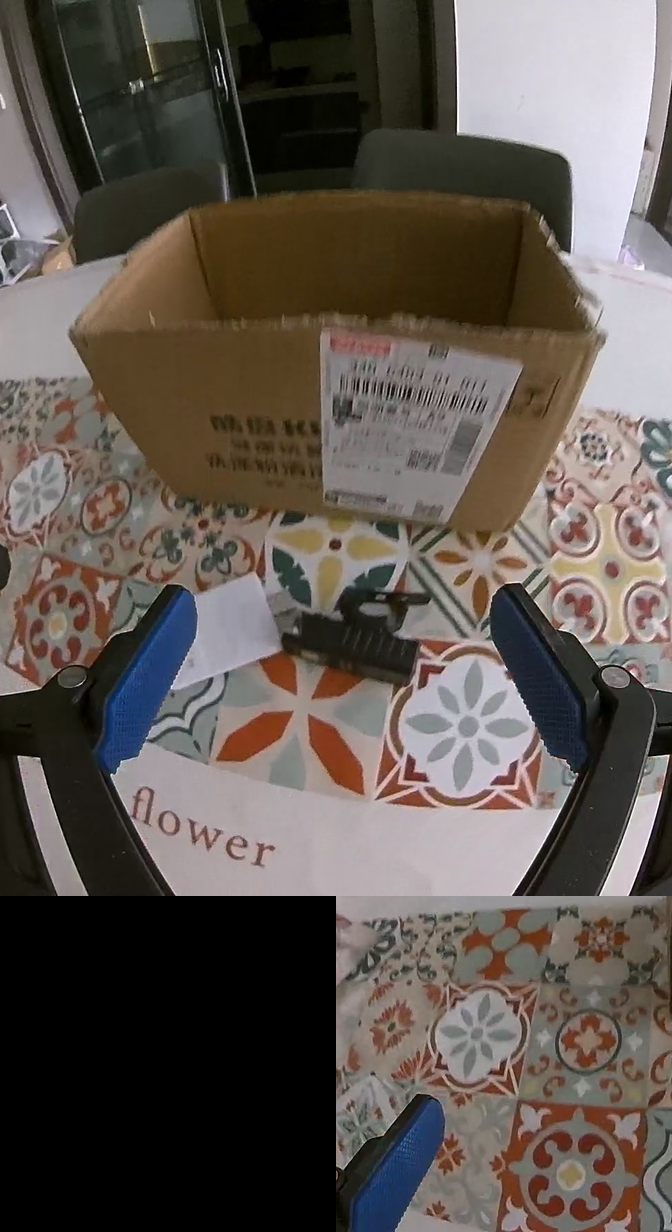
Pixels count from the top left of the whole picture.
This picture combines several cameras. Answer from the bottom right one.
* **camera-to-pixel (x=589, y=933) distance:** 13 inches
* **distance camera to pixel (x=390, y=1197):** 4 inches
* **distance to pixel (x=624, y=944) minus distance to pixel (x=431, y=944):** -3 inches
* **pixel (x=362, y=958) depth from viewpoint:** 16 inches
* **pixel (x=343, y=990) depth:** 16 inches
